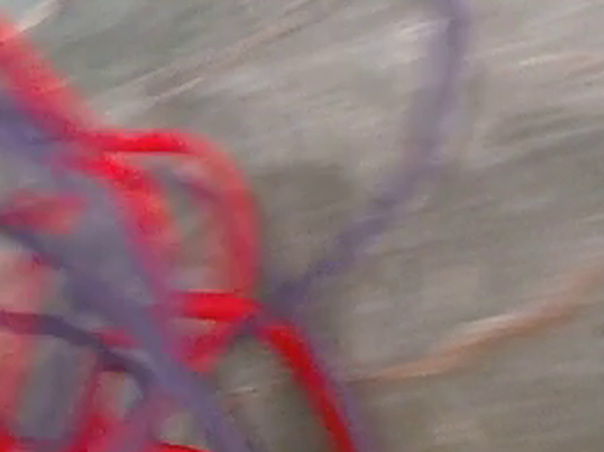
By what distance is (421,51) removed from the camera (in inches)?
3.80

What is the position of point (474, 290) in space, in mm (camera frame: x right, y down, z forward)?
(18, 7, 95)

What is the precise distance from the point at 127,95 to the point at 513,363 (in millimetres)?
53

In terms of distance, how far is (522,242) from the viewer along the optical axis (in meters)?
0.094

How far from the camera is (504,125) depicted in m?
0.094

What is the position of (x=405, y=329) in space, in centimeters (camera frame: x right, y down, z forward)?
(1.1, 1.1, 9.7)

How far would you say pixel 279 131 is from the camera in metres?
0.101

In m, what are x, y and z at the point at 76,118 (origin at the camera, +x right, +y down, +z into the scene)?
(-0.027, -0.013, 0.107)

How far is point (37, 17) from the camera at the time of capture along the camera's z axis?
0.355 feet

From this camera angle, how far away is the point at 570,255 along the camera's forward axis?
93 millimetres

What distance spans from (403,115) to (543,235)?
0.064 ft

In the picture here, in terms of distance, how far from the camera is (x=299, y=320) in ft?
0.329

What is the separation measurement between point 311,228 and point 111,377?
30 mm

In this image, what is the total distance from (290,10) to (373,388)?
0.043 m

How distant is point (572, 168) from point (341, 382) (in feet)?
0.110

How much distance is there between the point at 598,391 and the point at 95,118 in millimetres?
64

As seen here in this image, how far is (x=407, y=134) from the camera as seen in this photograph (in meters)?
0.097

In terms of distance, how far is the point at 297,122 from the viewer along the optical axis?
10.0 cm
